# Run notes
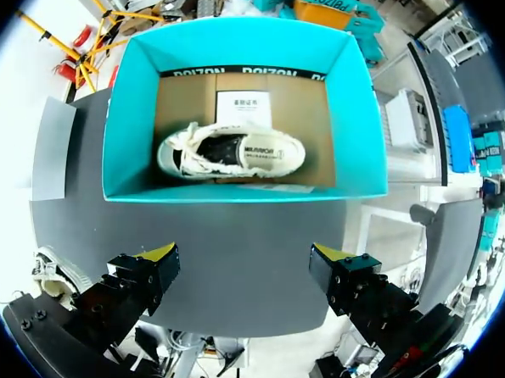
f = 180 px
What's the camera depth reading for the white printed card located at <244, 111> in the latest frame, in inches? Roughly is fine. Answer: 13 inches
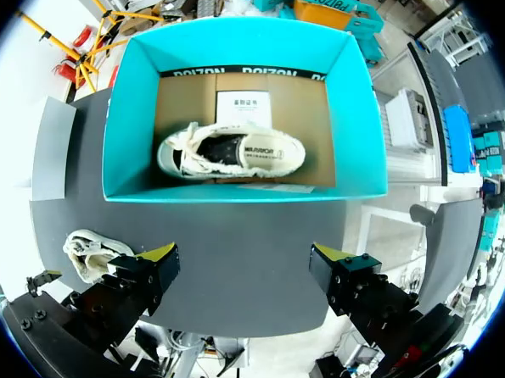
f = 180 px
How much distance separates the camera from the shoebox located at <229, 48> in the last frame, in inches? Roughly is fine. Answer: 10 inches
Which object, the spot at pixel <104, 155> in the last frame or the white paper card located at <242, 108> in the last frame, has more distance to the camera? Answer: The white paper card located at <242, 108> in the last frame
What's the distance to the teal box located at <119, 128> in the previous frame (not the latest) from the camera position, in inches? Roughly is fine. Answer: 8 inches
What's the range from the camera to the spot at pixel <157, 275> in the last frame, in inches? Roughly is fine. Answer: 3 inches
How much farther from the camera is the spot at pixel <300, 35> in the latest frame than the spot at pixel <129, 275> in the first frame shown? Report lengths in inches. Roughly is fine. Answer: 6 inches
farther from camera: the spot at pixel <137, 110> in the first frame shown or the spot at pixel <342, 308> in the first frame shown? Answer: The spot at pixel <137, 110> in the first frame shown
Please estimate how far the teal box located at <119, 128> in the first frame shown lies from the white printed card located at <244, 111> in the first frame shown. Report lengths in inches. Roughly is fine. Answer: 9 inches
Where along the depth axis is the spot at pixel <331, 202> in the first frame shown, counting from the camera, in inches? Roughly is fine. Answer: 14 inches
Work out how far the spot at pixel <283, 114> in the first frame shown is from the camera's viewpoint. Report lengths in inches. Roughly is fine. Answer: 14 inches
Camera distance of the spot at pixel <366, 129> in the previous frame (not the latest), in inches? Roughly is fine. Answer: 9 inches
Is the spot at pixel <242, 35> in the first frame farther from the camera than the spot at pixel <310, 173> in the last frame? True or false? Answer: False
